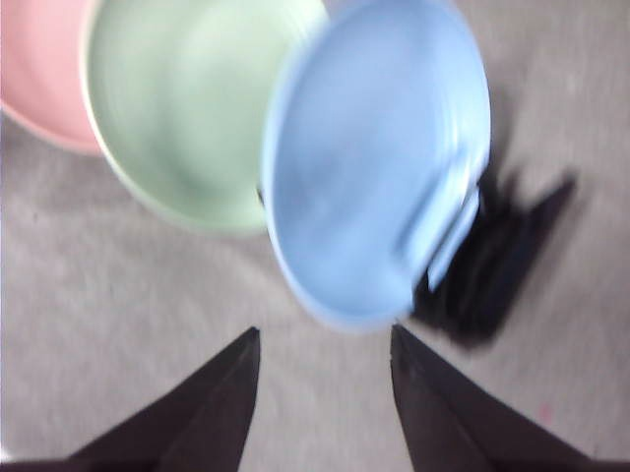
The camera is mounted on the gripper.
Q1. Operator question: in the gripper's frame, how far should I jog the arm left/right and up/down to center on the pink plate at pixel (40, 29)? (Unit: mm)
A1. 243 millimeters to the left, 99 millimeters up.

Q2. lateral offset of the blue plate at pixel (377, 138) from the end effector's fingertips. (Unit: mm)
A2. 34 millimeters to the right.

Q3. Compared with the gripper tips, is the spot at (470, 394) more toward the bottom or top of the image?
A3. Bottom.

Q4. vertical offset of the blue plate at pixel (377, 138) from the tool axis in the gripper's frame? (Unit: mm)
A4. 27 millimeters up.

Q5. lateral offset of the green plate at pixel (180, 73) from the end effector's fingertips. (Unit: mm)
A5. 100 millimeters to the left.

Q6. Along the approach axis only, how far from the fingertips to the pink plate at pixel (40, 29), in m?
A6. 0.316 meters.

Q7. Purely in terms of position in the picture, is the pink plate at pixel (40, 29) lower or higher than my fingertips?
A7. Higher.

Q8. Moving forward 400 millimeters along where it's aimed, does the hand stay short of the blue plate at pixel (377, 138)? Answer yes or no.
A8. No.

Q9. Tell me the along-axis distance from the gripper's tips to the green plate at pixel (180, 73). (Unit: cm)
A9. 22.9 centimeters.

